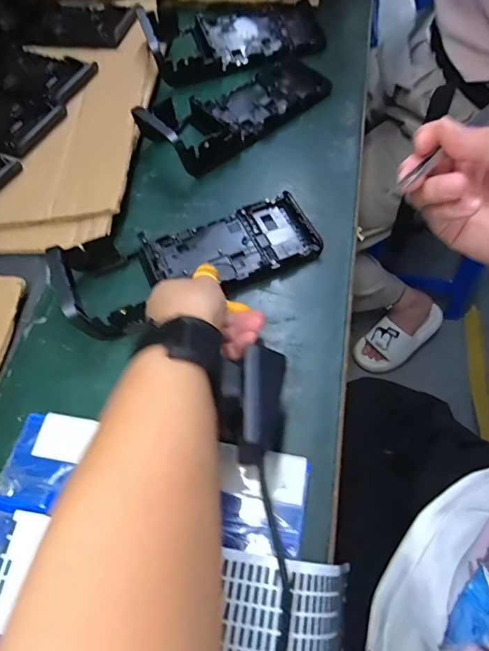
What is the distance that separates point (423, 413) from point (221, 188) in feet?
1.074

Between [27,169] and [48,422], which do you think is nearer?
[48,422]

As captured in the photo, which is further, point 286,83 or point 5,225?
point 286,83

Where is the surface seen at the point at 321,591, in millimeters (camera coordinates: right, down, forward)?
(48, 164, 251)

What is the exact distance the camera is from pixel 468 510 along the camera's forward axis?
33.7cm

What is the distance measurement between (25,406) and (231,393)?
7.12 inches

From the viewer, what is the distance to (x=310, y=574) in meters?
0.249

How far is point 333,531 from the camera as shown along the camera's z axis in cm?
27.4

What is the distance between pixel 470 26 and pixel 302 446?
0.661 metres

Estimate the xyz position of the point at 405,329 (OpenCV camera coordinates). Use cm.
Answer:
(40.3, 1.1, 103.0)

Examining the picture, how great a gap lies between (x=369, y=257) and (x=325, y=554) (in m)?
0.771

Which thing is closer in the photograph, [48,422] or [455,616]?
[455,616]

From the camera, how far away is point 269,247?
0.371m

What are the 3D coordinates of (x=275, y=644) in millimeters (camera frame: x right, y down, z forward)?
(18, 183, 233)

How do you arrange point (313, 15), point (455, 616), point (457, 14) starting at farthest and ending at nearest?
point (457, 14) → point (313, 15) → point (455, 616)

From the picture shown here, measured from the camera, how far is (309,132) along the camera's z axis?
0.457 meters

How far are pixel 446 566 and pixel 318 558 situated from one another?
0.420ft

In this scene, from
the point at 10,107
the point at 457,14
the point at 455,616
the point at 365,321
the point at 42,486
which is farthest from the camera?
the point at 365,321

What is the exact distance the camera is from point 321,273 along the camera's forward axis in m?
0.369

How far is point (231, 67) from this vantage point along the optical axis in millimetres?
506

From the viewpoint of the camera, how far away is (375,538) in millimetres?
443

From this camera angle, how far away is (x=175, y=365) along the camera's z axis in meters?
0.214
